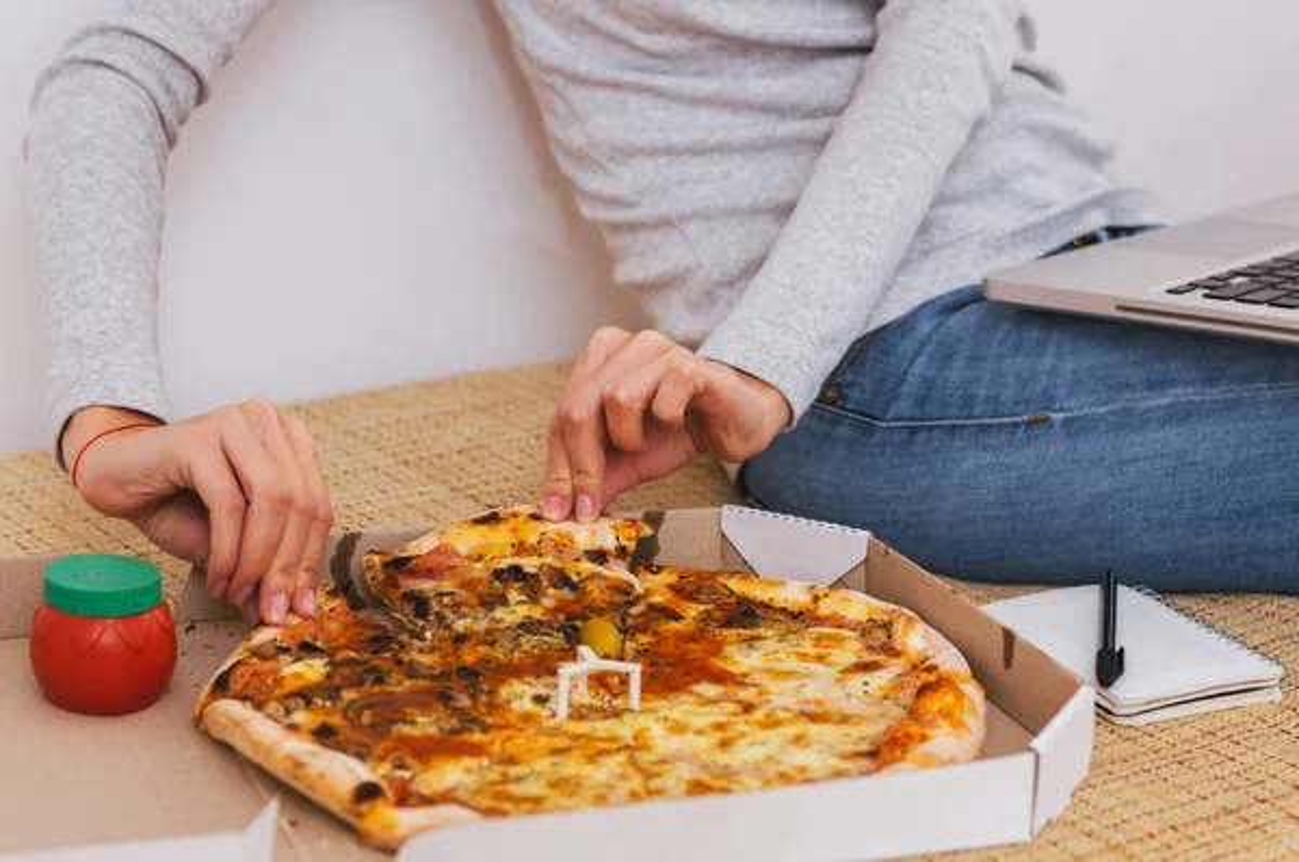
Prompt: What is the Euclidean distance between the green jar lid at (102, 585) and the pizza slice at (509, 570)? (Unit: metres)
Response: ~0.21 metres

Prompt: Check the photo: how much farther is the point at (293, 96) than the glass jar of tomato sauce at (102, 635)? (Unit: metres)
Response: ~0.59 metres

Prompt: Given 2 metres, is the pizza slice at (509, 570) nearer the camera than that? Answer yes or no.
Response: yes

Prompt: The pizza at (613, 704) — depth? (Unit: metres)
Response: ~1.25 metres

Prompt: Which is closest to the camera between the point at (1070, 611) and the green jar lid at (102, 585)?
Response: the green jar lid at (102, 585)

Prompt: Does the point at (139, 278) or the point at (345, 193) sit farther from the camera?
Response: the point at (345, 193)

Prompt: What's the depth of the spiral notebook at (1150, 655) in this frame? (Unit: metres)
Response: ~1.43 metres

